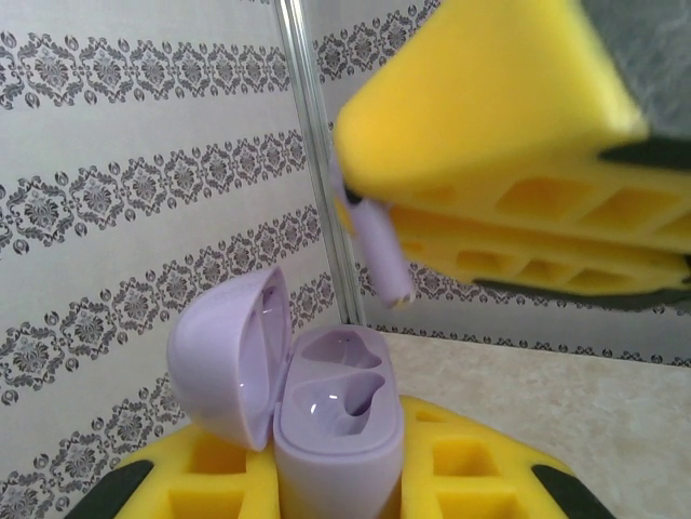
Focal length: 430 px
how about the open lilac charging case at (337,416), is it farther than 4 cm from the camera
Yes
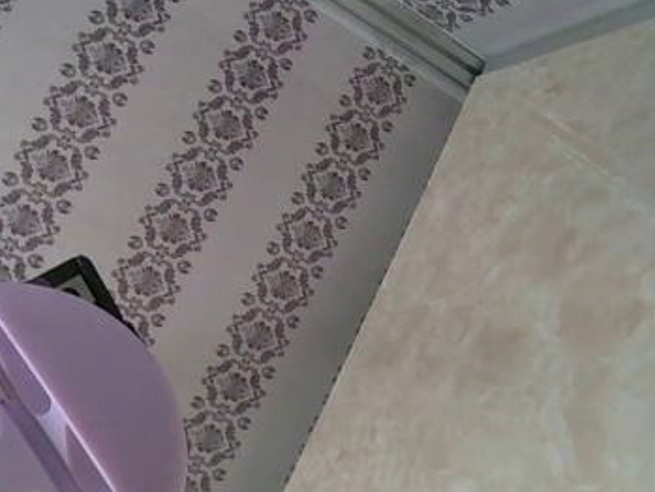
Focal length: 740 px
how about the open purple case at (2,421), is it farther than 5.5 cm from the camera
Yes
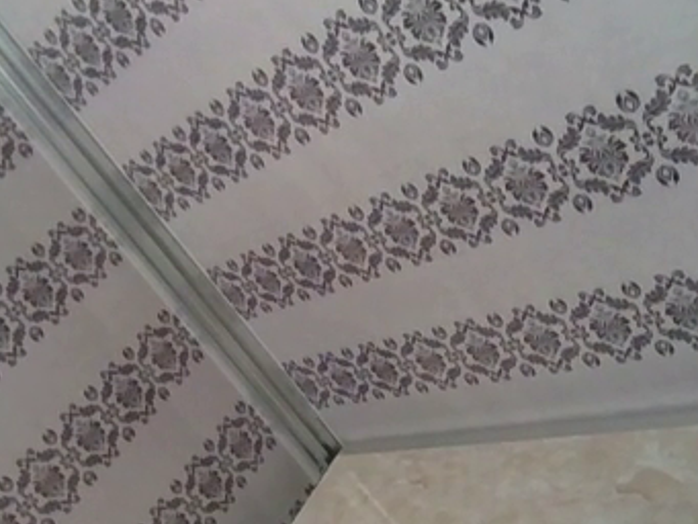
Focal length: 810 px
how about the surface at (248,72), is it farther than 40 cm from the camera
Yes
